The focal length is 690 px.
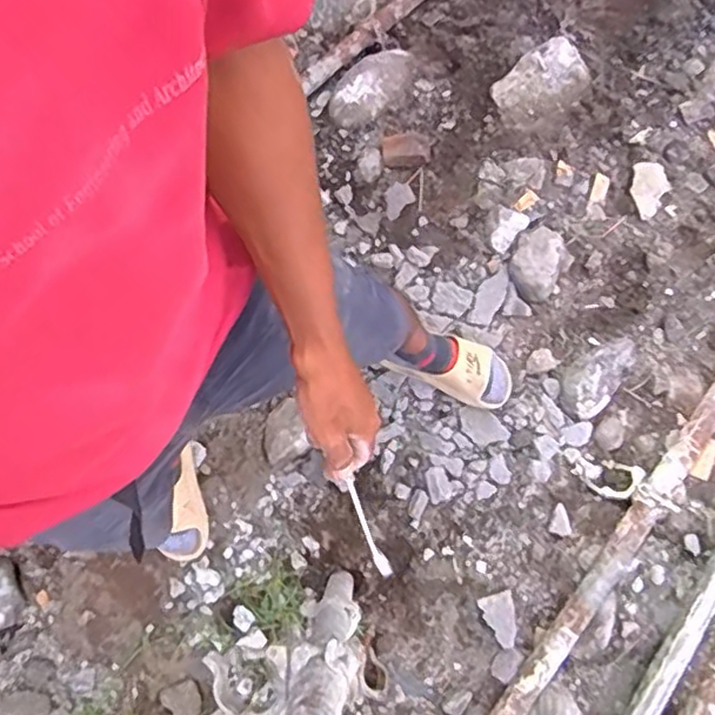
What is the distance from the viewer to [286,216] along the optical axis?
0.46m

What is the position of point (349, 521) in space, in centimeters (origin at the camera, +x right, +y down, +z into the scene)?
(-1.4, 30.0, 126.4)

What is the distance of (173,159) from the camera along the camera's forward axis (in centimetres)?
28.6

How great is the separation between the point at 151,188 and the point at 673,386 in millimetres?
1278

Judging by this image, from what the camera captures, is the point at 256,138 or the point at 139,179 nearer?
the point at 139,179

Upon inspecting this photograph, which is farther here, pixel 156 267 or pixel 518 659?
pixel 518 659

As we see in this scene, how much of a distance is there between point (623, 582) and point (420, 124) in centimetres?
101.4

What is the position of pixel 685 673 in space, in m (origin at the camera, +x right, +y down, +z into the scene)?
(0.555, 0.535, 1.178)

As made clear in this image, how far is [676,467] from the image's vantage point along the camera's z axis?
4.140ft

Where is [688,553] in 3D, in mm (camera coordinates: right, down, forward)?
(606, 358, 1273)

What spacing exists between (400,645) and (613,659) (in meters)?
0.38

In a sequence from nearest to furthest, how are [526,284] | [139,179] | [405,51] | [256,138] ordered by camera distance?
[139,179] < [256,138] < [526,284] < [405,51]

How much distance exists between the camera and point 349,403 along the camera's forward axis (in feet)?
1.82

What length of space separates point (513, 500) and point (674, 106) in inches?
36.35

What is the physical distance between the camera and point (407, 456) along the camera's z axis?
51.10 inches

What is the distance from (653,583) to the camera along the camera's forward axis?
126.3 centimetres

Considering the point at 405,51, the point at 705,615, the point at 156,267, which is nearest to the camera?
the point at 156,267

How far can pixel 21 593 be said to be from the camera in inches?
50.09

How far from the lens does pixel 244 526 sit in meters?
1.28

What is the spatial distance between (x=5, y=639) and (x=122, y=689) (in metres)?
0.24

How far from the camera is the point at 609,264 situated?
4.657ft

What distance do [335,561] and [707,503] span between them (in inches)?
27.29

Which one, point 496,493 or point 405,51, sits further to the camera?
point 405,51
